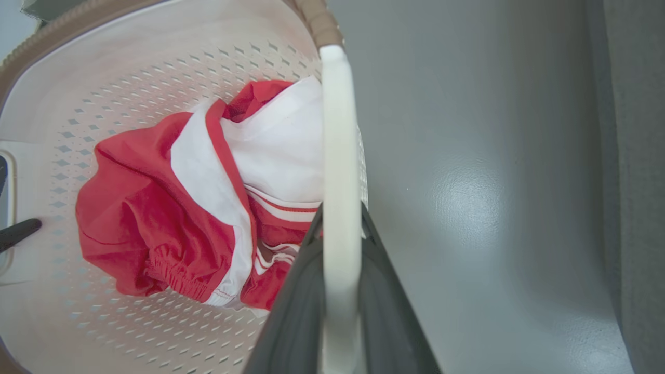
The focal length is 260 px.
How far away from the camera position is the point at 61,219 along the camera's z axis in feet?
0.737

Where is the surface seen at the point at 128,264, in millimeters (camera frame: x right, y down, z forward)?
(-171, 66, 207)

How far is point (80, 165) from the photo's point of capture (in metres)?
0.230

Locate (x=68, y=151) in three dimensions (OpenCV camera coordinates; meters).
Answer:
(-0.243, -0.032, 0.223)

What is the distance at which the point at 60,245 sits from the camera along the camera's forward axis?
22.4 centimetres

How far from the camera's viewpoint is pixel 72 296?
0.701 feet

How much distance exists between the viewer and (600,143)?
0.189 metres

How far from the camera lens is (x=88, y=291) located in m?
0.218

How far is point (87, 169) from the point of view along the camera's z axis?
23.0 cm

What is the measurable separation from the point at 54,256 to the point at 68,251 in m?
0.011

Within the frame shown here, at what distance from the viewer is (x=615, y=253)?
0.580 feet

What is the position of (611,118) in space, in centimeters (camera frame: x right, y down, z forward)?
(20.8, -5.0, 17.8)

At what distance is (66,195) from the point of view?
22.6 centimetres
